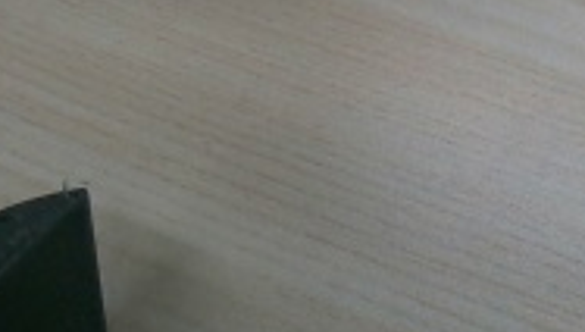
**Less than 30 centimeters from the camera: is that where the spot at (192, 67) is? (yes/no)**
yes

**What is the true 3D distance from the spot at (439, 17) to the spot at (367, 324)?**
5.8 centimeters

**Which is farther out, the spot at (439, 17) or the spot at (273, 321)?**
the spot at (439, 17)

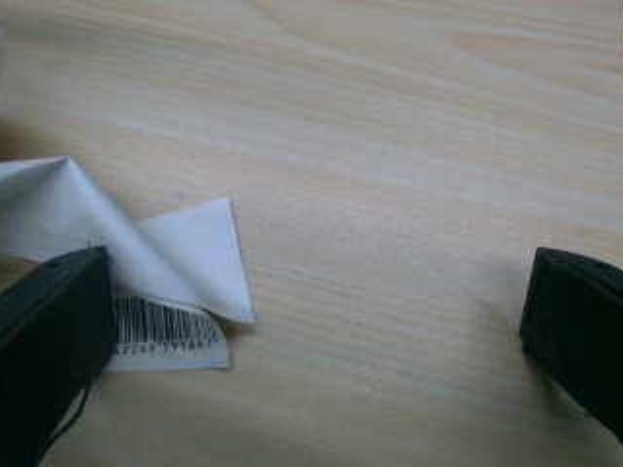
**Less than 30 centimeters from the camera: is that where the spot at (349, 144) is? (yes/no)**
yes

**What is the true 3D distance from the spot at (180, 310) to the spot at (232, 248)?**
2.0 centimeters

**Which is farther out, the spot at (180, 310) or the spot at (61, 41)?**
the spot at (61, 41)

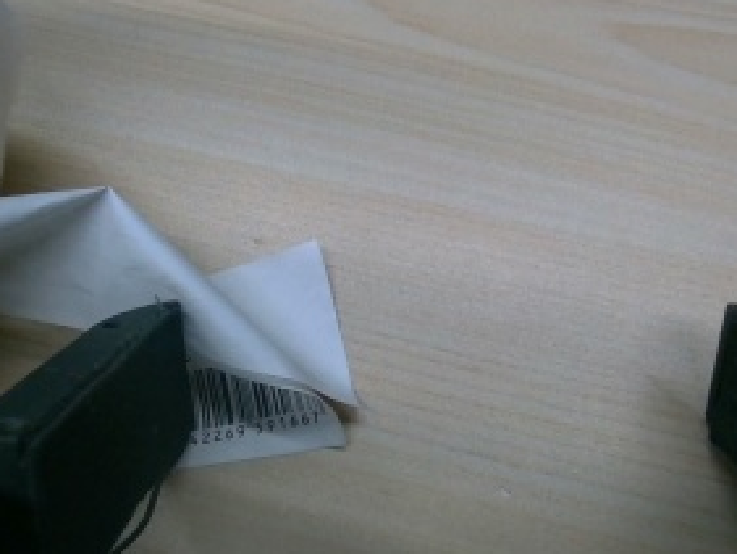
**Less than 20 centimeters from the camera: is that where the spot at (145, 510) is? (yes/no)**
yes

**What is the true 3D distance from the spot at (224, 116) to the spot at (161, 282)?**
6.1 centimeters

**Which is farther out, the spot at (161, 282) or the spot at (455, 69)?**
the spot at (455, 69)

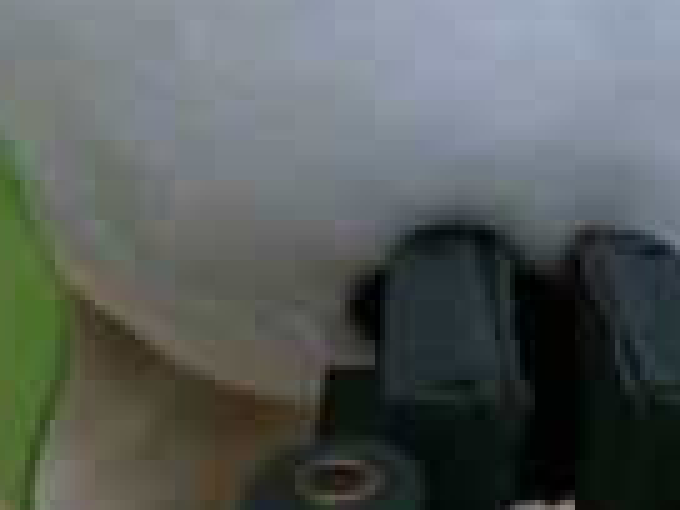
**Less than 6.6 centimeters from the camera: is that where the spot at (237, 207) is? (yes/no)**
no

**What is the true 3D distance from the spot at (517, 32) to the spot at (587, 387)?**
3.5 centimeters

